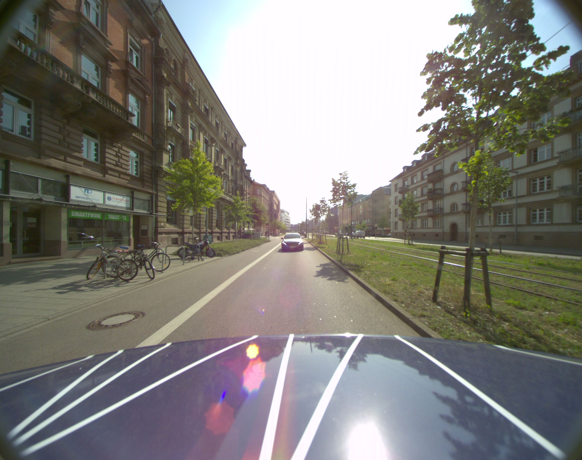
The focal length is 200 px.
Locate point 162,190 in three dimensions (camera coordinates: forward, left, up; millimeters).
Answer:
(16549, 10525, 3355)

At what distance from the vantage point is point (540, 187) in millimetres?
22035

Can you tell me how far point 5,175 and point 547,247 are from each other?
125ft

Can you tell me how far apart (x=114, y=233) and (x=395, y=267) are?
57.5 ft

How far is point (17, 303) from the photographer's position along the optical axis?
4695 mm

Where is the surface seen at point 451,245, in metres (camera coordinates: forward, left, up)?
(32.56, -25.46, -2.10)

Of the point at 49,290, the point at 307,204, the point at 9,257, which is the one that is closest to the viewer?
the point at 49,290

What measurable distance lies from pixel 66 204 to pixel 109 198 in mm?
2338

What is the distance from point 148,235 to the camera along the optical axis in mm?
15346

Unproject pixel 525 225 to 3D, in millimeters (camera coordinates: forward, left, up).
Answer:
(22024, -25201, 776)

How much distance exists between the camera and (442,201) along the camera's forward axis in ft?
113

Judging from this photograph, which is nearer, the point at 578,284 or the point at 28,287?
the point at 28,287

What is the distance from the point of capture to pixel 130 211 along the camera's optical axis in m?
13.5

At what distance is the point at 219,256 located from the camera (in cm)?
1314

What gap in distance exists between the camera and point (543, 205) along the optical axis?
2030 centimetres

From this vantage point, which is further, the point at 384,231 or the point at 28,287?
the point at 384,231

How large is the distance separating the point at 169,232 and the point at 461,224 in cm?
3847

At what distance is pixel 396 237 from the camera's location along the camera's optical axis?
51.4 meters

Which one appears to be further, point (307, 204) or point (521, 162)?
point (307, 204)

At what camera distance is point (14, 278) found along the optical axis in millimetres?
6839

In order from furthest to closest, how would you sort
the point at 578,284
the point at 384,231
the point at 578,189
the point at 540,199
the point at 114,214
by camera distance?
the point at 384,231 → the point at 540,199 → the point at 578,189 → the point at 114,214 → the point at 578,284

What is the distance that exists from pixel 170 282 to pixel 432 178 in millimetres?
42731

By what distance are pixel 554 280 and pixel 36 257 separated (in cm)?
2214
